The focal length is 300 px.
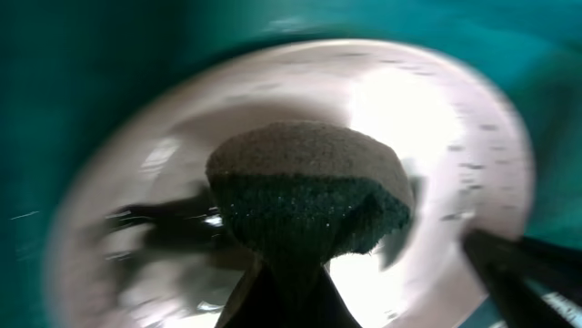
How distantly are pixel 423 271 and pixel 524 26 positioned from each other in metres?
0.12

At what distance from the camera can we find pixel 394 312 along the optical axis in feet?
0.57

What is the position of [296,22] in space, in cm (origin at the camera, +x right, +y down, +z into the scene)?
(0.1, -4.4, 9.0)

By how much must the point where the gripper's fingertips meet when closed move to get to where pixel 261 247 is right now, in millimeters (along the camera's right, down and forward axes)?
(-6, -14, -25)

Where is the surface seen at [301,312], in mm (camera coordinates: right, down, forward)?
(2, 34, 67)

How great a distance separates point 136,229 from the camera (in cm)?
11.2

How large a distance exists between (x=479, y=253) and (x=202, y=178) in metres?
0.14

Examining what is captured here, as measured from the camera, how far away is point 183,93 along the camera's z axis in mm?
95

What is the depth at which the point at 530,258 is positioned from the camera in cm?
12.4

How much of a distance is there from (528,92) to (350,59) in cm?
8.3

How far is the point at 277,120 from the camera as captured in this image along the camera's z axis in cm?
10.6

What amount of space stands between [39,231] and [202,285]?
62mm

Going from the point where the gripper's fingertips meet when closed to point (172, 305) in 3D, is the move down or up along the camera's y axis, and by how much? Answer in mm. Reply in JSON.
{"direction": "down", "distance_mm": 28}

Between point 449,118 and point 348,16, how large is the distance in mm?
59

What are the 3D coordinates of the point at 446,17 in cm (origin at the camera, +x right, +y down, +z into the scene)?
(5.3, -5.0, 10.0)

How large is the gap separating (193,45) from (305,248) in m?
0.07

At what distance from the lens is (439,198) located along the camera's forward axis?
0.14 metres

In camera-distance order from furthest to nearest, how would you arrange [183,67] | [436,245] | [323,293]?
1. [436,245]
2. [183,67]
3. [323,293]

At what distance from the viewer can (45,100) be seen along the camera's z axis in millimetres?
86

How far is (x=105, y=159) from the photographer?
98mm

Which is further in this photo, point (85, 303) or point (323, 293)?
point (85, 303)

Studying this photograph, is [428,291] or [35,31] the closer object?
[35,31]

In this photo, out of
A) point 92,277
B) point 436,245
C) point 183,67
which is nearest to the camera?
point 183,67

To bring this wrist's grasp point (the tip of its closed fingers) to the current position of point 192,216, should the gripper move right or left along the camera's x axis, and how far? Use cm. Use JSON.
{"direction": "left", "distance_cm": 3.8}

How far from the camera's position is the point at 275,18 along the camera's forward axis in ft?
0.29

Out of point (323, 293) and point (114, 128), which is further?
point (114, 128)

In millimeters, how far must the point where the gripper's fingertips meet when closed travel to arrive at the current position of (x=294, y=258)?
28
